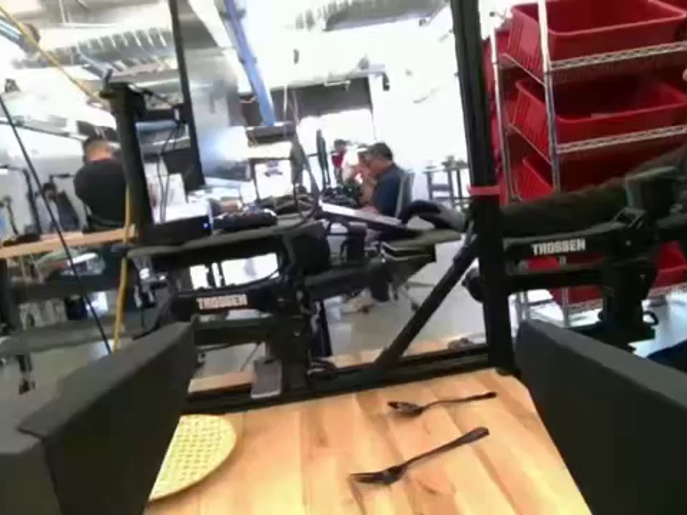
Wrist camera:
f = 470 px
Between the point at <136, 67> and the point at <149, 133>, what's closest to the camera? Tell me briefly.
The point at <149, 133>.
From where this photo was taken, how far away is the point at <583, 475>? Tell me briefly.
Depth: 8.7 cm.
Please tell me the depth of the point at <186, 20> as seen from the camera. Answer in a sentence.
Its depth is about 105.5 cm.
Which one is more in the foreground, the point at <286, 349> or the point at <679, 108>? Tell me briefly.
Going with the point at <286, 349>.
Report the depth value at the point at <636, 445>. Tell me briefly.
7.4 cm or so.
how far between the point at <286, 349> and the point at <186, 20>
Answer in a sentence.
The distance is about 80.0 cm.
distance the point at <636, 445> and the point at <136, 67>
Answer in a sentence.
It's about 523.8 cm.
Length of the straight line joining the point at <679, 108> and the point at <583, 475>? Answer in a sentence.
I get 225.6 cm.
